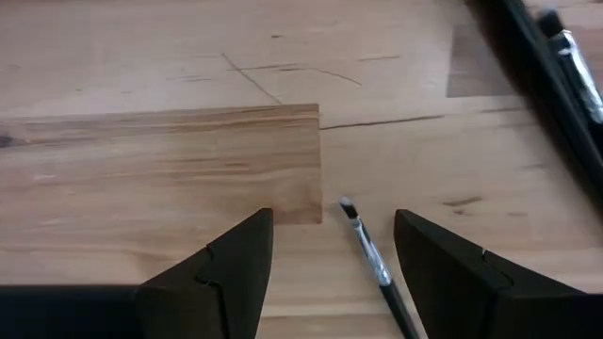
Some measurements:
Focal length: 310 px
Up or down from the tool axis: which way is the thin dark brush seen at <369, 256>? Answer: Down
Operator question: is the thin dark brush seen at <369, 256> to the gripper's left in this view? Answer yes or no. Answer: No
